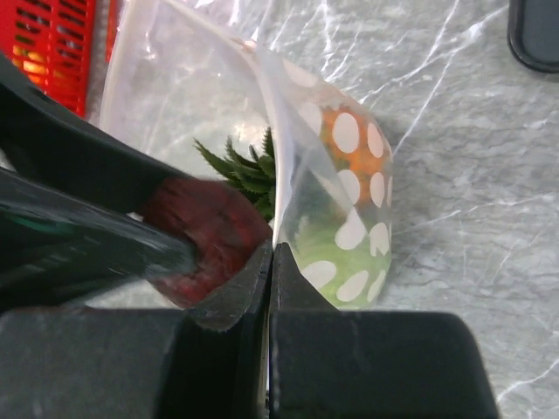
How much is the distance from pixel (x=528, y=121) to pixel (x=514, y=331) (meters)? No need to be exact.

About 0.19m

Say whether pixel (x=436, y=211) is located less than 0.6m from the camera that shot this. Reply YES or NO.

YES

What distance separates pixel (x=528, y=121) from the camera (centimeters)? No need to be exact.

About 31cm

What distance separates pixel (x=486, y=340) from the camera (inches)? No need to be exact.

About 13in

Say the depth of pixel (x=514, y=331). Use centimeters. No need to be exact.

About 32cm

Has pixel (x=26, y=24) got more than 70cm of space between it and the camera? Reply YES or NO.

NO

